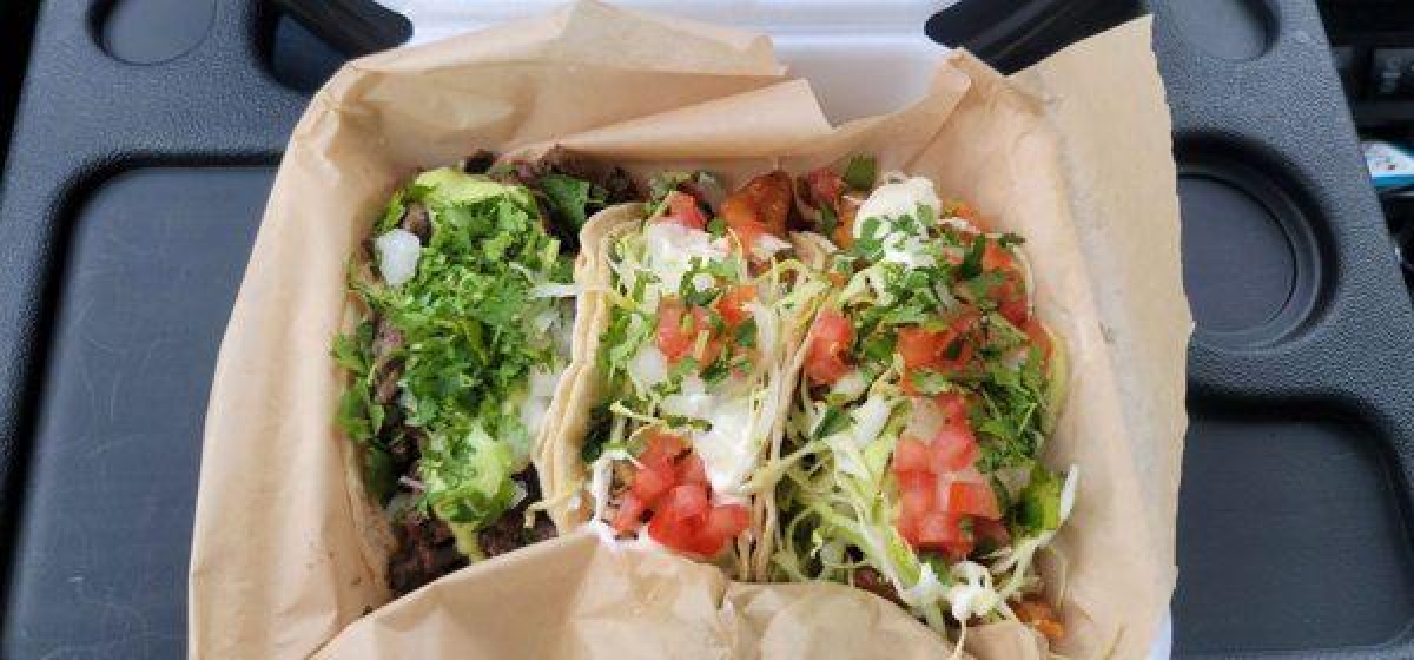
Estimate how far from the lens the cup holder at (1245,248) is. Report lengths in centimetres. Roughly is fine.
Approximately 68 centimetres.
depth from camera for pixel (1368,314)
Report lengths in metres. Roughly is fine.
Approximately 0.66 metres.
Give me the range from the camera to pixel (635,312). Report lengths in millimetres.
Approximately 598 millimetres.
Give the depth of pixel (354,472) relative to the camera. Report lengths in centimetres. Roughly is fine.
Approximately 59 centimetres.
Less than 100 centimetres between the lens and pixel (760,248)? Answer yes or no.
Yes.
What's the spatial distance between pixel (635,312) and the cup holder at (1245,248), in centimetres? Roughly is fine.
Approximately 23 centimetres.
